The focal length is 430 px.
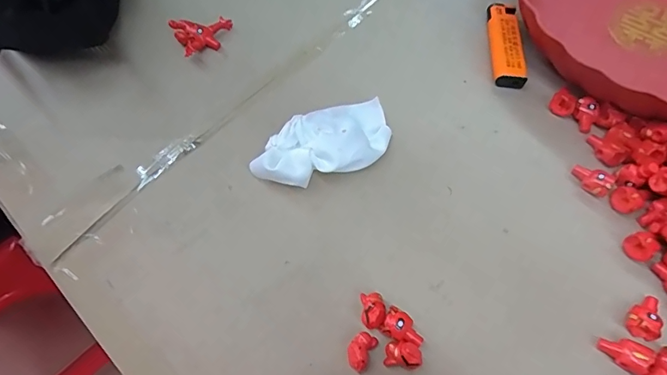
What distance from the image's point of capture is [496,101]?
324mm

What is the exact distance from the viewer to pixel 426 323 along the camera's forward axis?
0.258m

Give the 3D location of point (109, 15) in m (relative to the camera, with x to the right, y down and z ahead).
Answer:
(-0.199, -0.152, 0.379)

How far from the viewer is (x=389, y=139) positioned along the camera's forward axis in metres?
0.304

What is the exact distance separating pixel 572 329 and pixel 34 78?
0.422m

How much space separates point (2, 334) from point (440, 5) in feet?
3.622

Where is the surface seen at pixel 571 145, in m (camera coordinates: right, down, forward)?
(0.171, -0.030, 0.308)

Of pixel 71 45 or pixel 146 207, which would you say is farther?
pixel 71 45

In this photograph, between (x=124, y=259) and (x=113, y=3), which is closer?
(x=124, y=259)

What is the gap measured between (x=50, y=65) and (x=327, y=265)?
280 millimetres

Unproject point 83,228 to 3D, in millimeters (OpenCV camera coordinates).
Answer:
(-170, 28, 291)

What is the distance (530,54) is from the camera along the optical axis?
34.1cm

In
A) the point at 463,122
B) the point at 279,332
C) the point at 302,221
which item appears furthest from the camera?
the point at 463,122

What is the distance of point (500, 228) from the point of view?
0.919 feet

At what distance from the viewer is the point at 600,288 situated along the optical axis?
10.32 inches

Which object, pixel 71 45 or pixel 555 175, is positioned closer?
pixel 555 175

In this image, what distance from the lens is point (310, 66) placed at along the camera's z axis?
342mm

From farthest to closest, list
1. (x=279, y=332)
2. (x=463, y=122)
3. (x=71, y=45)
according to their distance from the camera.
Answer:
(x=71, y=45)
(x=463, y=122)
(x=279, y=332)

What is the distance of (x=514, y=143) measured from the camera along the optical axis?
0.306 meters

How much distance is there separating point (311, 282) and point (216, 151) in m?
0.120

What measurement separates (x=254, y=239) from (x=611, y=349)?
221 mm

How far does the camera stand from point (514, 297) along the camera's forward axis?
0.264m

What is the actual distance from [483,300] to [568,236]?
72mm
